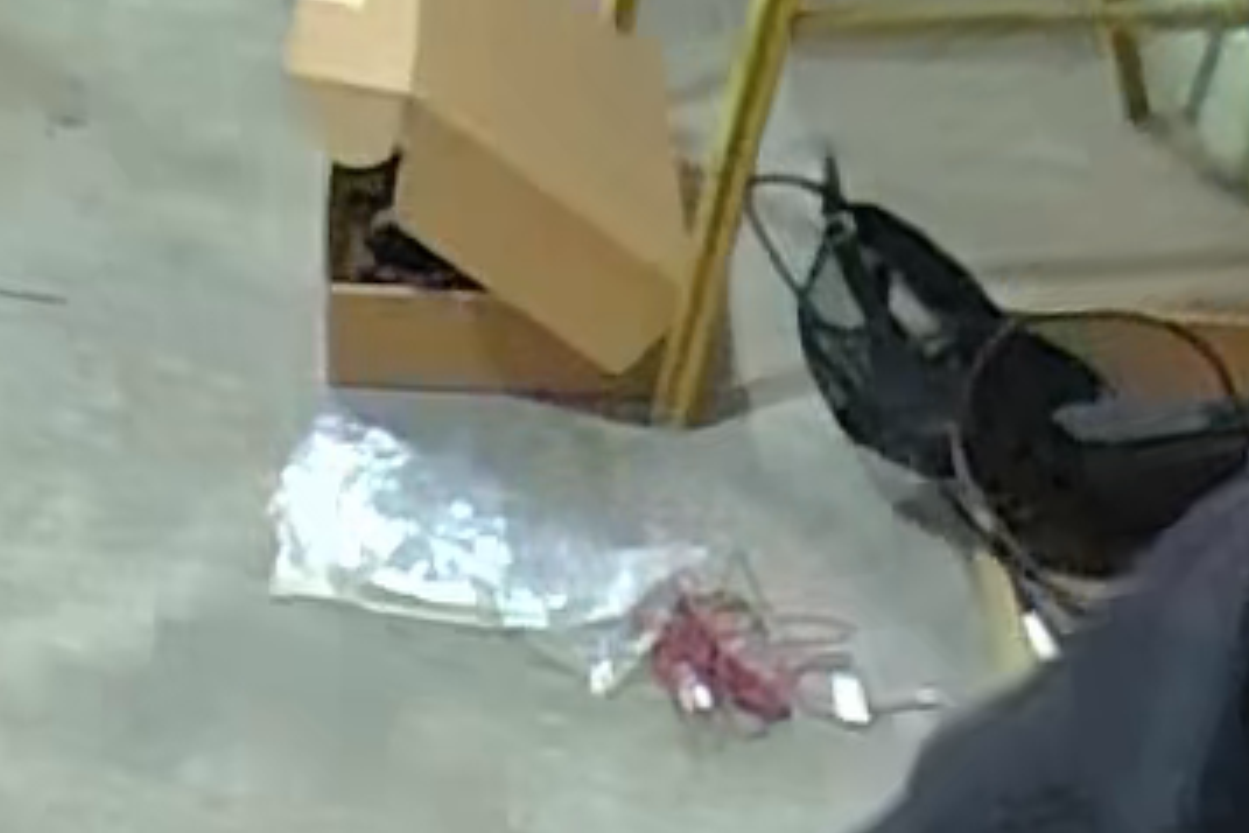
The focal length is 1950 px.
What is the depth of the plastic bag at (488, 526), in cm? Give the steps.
Endpoints: (271, 493), (708, 556)
Real size: about 28.3 cm
Size in the image = sqrt((708 - 271)^2 + (556 - 493)^2) = 442 px
Distance = focal length * real size / size in the image = 1950 * 28.3 / 442 = 124.9 cm
